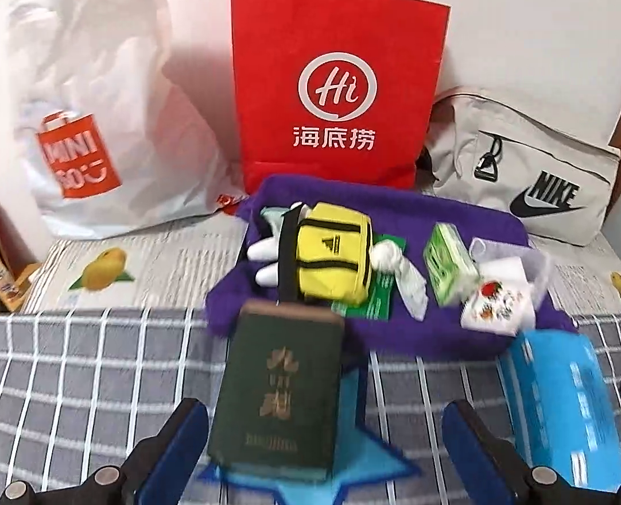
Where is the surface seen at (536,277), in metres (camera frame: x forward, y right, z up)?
(0.335, 0.250, -0.019)

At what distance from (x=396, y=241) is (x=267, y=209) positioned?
14.7 centimetres

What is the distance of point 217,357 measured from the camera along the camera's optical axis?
287 mm

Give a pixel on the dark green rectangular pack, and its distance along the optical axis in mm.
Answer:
(277,393), 211 mm

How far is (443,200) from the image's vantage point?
43.1 cm

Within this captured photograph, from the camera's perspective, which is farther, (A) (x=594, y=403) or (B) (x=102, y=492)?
(A) (x=594, y=403)

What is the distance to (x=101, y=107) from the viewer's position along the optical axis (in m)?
0.267

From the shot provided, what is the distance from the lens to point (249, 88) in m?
0.365

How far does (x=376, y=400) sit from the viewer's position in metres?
0.269

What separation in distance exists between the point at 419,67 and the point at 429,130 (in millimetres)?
131

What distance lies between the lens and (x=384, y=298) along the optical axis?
13.02 inches

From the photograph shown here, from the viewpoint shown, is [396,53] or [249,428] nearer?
[249,428]

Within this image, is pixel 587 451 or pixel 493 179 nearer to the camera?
pixel 587 451

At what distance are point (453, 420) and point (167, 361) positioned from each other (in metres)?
0.250

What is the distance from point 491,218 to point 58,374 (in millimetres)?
530

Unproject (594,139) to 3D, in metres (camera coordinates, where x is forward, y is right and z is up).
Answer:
(0.397, 0.431, 0.200)

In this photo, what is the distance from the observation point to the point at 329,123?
15.58 inches

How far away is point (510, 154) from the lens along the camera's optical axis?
0.404 m
